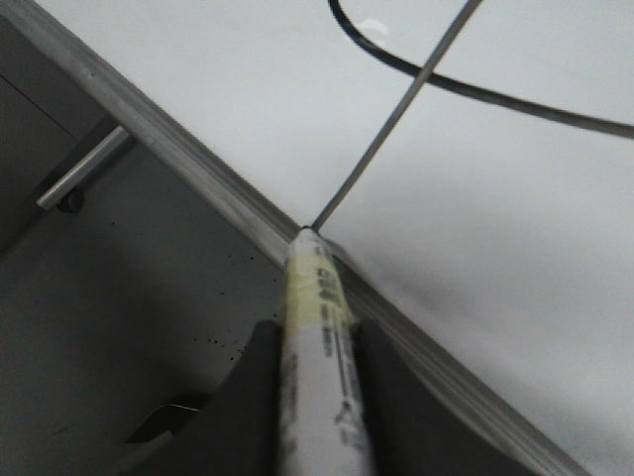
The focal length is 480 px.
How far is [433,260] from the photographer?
15.8 cm

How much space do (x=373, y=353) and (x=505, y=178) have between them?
0.071m

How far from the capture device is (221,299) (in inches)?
39.88

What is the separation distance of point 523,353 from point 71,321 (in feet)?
3.902

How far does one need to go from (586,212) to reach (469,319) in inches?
1.91

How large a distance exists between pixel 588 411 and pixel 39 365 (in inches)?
47.92

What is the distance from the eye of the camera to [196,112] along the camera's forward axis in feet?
0.663

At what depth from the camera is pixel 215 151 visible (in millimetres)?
201

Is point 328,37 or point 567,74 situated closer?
point 567,74

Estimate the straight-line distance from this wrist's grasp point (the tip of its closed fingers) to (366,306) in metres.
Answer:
0.060

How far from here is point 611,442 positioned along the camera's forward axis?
14.1 centimetres

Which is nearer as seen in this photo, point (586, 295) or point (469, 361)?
point (586, 295)

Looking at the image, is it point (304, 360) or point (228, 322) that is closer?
point (304, 360)

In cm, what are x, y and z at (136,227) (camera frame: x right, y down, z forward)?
(-41.1, 0.0, 108.2)

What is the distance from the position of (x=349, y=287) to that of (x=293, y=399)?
96 millimetres

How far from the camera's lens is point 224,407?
0.259 ft

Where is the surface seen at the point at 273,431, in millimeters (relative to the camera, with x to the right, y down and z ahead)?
(-8, 35, 84)

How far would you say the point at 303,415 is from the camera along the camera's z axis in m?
0.078

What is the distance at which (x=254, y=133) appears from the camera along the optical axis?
0.615 ft

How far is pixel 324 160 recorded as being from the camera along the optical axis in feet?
0.567

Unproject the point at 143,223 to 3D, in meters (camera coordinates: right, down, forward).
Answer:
(-0.391, -0.009, 1.068)

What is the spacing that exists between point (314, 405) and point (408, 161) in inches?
3.74

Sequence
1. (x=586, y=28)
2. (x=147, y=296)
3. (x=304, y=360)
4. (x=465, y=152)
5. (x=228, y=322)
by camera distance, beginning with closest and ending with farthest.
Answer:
(x=304, y=360), (x=586, y=28), (x=465, y=152), (x=228, y=322), (x=147, y=296)

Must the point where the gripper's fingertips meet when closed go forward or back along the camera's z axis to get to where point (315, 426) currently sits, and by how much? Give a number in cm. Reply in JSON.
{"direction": "back", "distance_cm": 4.2}

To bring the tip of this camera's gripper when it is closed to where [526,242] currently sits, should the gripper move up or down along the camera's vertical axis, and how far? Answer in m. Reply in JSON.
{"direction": "up", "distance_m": 0.028}

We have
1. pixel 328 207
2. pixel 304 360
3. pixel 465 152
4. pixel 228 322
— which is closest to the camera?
pixel 304 360

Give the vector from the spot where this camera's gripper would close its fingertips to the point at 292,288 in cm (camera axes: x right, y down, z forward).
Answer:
(-0.8, -1.7, 0.1)
